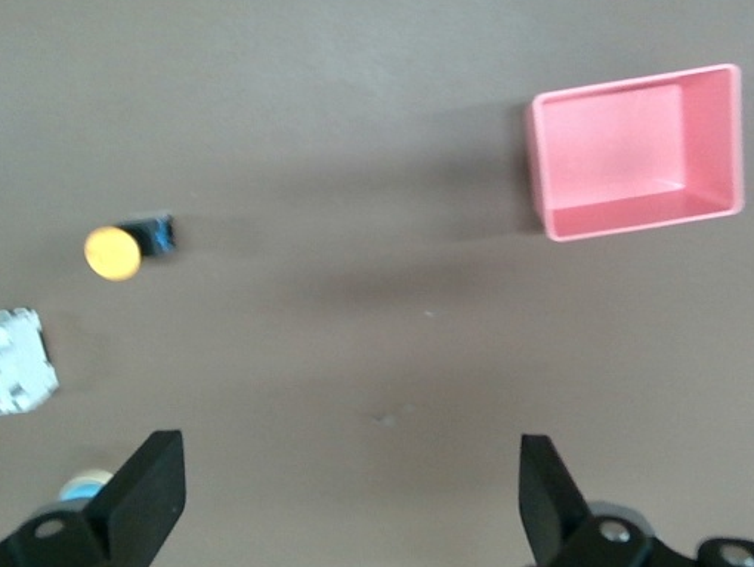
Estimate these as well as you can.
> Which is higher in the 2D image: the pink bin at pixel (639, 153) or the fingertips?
The pink bin at pixel (639, 153)
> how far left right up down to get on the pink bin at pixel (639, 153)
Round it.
22 cm to the right, 10 cm up
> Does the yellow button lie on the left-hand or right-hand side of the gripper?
Left
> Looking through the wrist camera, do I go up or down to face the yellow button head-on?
Up
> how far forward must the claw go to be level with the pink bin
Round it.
33 cm
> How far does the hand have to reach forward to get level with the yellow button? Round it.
26 cm
